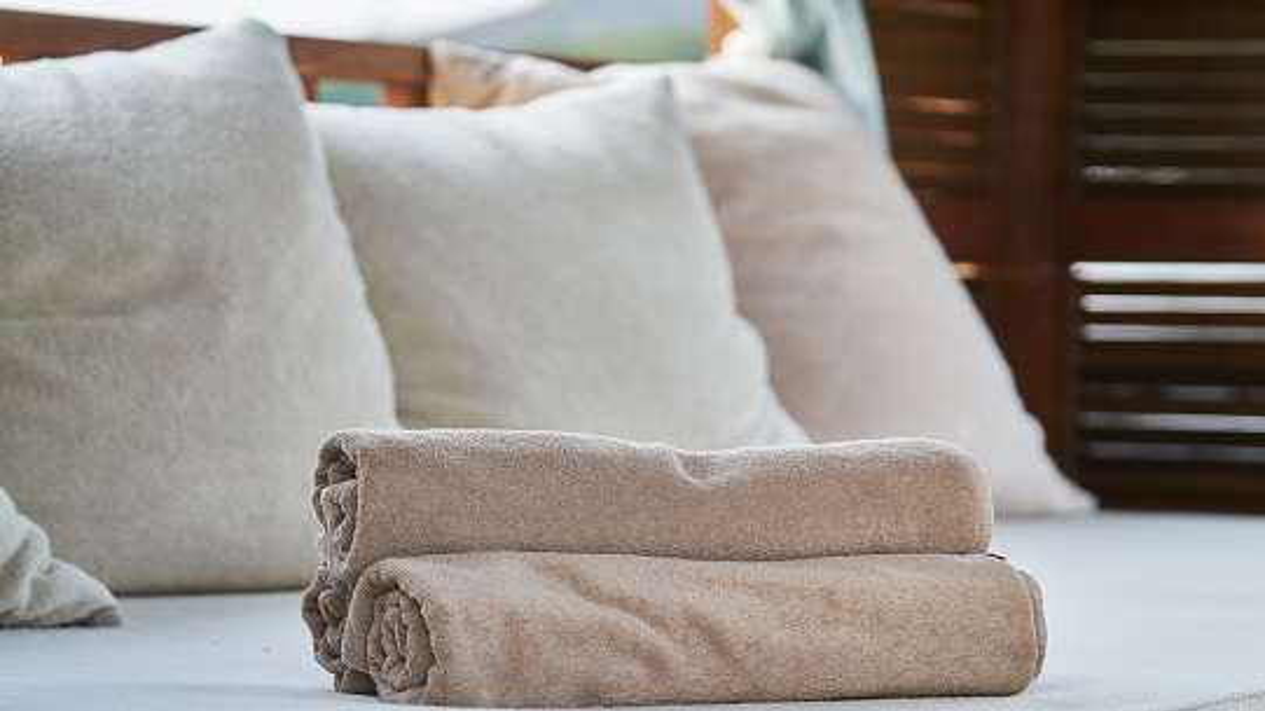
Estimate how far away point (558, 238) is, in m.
2.750
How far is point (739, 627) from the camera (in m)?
1.799
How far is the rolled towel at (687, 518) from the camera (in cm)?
185.6
